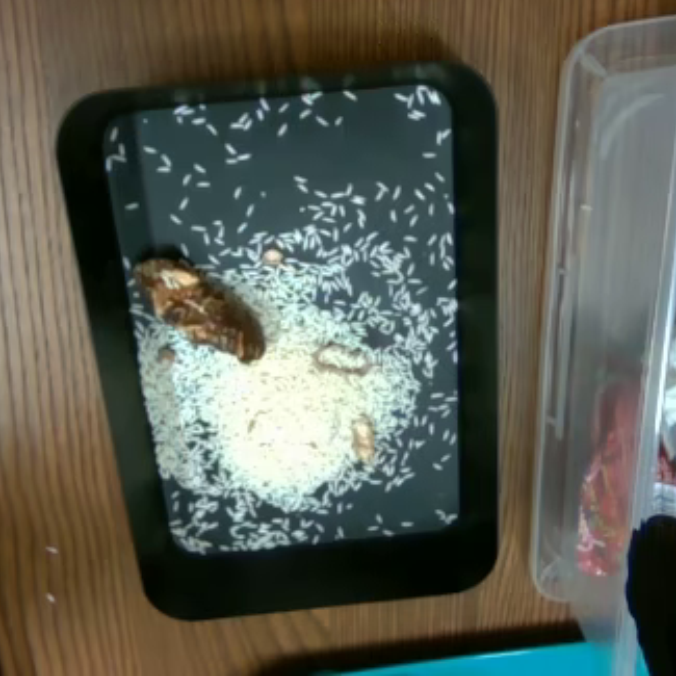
Prompt: Between the black tray @ [425, 562] and the brown scrap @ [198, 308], which is wider in real life?
[A] the brown scrap [B] the black tray
Response: B

Prompt: The black tray @ [425, 562]: which way does the brown scrap have to move to get there, right or left?
[A] right [B] left
Response: A

Prompt: If someone slid the brown scrap over to the black tray @ [425, 562], would it travel up or down in the frame?
[A] down [B] up
Response: A

